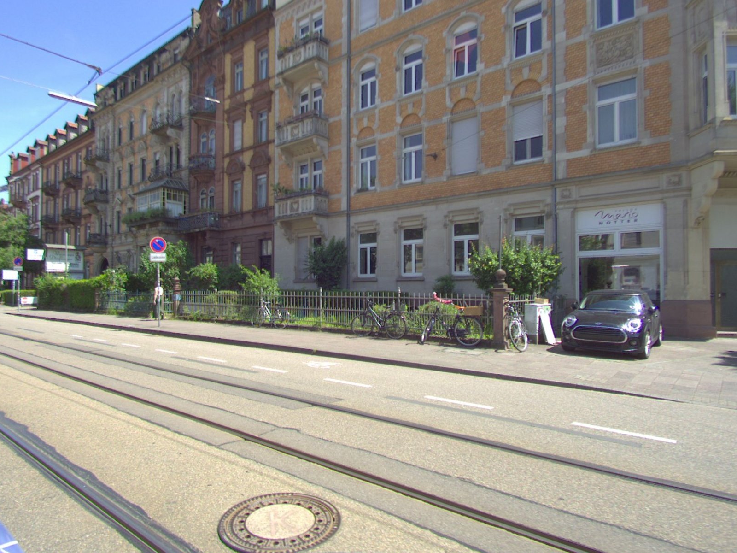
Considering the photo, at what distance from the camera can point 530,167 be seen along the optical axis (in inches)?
669

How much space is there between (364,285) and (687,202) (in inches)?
483

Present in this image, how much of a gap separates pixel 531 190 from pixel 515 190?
1.88ft

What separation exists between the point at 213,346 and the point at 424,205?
1097cm

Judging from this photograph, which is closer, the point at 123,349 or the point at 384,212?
the point at 123,349

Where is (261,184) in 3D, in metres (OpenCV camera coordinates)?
(-6.26, -5.22, 26.50)

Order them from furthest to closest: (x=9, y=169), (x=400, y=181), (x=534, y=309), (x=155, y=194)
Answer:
(x=9, y=169) → (x=155, y=194) → (x=400, y=181) → (x=534, y=309)

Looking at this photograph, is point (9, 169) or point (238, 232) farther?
point (9, 169)

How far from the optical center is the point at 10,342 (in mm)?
12359

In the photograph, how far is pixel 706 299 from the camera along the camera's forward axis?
14014 mm

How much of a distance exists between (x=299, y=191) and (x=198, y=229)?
921cm

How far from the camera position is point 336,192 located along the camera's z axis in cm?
2249

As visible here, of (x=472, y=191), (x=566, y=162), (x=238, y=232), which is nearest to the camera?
(x=566, y=162)

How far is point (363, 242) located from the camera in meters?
21.9

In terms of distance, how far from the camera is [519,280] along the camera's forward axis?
529 inches

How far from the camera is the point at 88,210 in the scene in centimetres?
3948

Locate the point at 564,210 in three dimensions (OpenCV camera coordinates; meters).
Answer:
(6.62, -2.17, 16.14)

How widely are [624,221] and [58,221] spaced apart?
51.6m

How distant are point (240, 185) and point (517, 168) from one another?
16636 millimetres

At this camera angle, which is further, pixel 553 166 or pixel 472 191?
pixel 472 191

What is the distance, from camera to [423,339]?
39.5 feet

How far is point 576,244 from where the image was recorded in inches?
635

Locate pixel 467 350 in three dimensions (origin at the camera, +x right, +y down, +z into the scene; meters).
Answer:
(2.19, 1.59, 10.47)
